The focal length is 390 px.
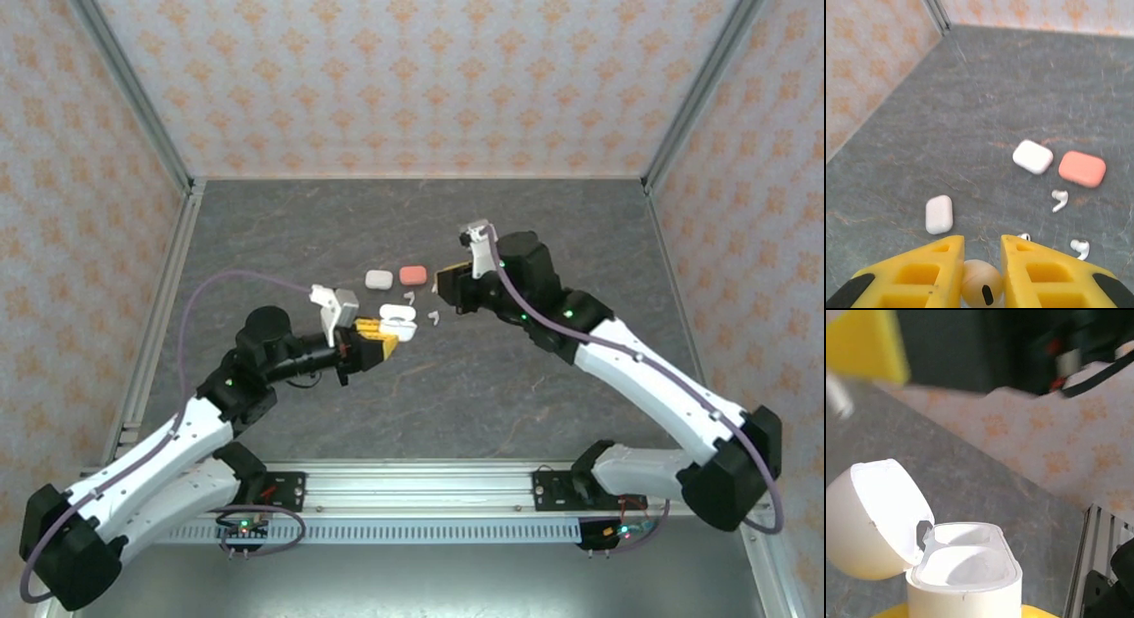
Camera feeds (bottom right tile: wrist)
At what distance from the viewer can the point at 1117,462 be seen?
2.378 ft

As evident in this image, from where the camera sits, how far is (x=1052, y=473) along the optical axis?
773mm

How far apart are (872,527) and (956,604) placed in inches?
0.77

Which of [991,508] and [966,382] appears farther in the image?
[991,508]

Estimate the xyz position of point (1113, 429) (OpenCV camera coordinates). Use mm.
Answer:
(239, -62, 707)

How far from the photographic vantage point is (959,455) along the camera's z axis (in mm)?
689

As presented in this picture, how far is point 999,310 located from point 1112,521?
2.156ft

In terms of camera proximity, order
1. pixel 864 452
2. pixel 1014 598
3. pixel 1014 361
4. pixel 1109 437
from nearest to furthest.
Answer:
1. pixel 1014 598
2. pixel 1014 361
3. pixel 864 452
4. pixel 1109 437

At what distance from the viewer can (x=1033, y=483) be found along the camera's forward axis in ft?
2.394

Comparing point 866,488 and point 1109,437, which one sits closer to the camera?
point 866,488

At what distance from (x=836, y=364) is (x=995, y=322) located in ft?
0.212

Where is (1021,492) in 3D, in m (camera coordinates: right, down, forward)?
(0.073, 0.051, 0.680)

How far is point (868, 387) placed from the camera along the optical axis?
75.2 centimetres

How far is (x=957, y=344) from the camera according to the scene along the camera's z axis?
0.147 metres

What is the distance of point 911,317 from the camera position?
13.9 cm

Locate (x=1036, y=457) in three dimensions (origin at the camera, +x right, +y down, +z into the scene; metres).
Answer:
(0.111, -0.012, 0.772)

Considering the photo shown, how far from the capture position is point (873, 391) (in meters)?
0.745

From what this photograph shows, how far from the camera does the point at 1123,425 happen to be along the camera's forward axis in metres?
0.700

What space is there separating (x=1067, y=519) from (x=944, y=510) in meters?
0.245

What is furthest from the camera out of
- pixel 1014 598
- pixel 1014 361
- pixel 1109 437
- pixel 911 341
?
pixel 1109 437

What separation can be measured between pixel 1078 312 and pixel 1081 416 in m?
0.592

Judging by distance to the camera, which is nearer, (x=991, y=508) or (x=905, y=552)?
(x=905, y=552)

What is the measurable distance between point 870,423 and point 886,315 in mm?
534
